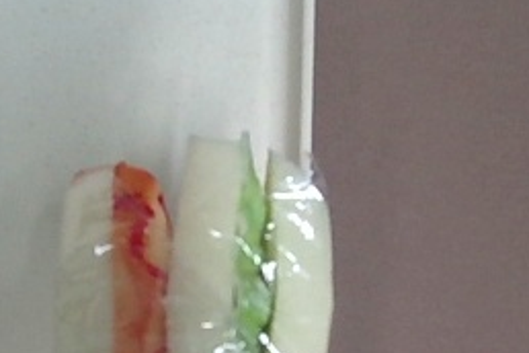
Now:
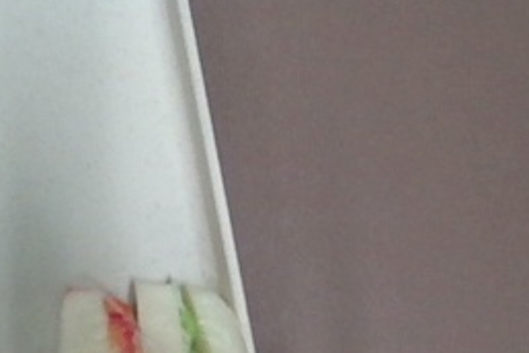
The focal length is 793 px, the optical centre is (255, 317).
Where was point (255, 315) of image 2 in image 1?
hidden
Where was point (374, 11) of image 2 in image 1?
[494, 7]
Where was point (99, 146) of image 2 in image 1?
[191, 82]
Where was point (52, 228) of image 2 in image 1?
[125, 156]
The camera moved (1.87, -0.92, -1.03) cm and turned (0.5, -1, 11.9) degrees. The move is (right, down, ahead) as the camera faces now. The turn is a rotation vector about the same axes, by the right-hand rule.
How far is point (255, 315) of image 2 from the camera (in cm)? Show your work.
Same point in image 1: hidden, so can't triangulate
Estimated depth: about 24.2 cm
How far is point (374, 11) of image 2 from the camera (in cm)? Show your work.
Same point in image 1: (494, 7)
Lens distortion: small
With the camera's turn undone = (494, 7) rotated by (-0.5, 1, -11.9) degrees = (440, -31)
Shift in x = 440 - 374 = 66 px
Pixels from centre = 440 - 255 = 185 px
Depth = (focal length * move right - pixels from centre * move ahead) / shift = (793 * 1.87 - 185 * (-1.03)) / 66 = (1482.91 - (-190.55)) / 66 = 1673.46 / 66 = 25.4 cm
